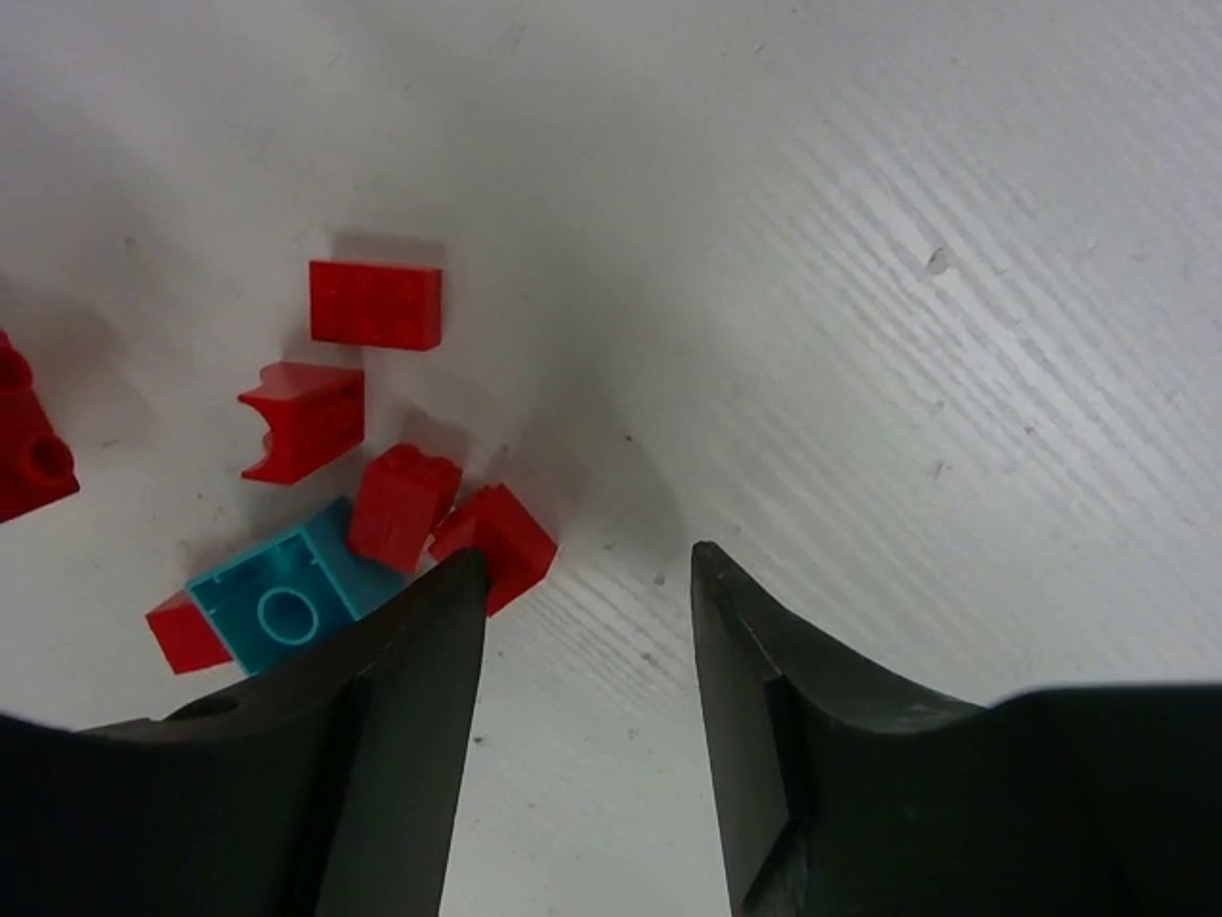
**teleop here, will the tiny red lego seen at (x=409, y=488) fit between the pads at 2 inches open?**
yes

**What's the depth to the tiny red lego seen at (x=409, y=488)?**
Approximately 6 inches.

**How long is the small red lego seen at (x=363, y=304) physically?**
1 inch.

